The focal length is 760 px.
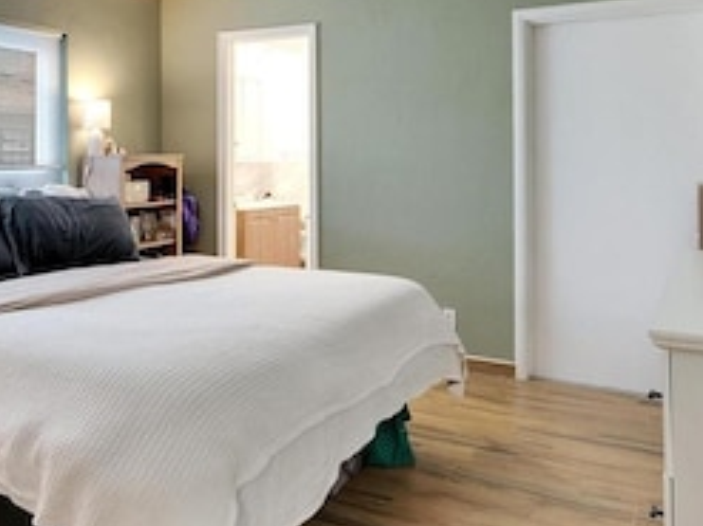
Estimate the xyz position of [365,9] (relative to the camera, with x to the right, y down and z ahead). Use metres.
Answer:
(0.07, -1.59, 4.67)

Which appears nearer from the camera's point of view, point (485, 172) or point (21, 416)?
point (21, 416)

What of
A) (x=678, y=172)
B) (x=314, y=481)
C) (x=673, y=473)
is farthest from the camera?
(x=678, y=172)

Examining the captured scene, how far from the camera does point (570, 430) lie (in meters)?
3.81

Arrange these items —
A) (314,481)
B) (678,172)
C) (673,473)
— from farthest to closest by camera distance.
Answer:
1. (678,172)
2. (314,481)
3. (673,473)

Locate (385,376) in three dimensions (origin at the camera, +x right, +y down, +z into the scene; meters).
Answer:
(0.09, 0.36, 2.68)

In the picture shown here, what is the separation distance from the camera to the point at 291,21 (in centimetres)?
487

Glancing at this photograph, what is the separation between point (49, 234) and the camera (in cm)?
339

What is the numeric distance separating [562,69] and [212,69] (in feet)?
7.39

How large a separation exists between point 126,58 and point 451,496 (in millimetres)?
3478

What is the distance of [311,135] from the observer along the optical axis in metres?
4.91

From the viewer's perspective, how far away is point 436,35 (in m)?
4.53

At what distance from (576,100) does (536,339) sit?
1.34m

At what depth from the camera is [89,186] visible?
4559 millimetres

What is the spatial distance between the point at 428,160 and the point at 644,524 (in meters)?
2.35

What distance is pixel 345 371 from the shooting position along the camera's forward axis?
2427 mm

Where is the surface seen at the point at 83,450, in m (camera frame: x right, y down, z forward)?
(-0.62, 0.42, 1.73)

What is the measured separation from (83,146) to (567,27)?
9.68 feet

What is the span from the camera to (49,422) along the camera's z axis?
1.82 meters

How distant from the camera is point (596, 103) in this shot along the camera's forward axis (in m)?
4.36

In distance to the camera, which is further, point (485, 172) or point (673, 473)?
point (485, 172)

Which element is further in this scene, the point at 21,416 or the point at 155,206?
the point at 155,206

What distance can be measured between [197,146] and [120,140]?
0.55 metres
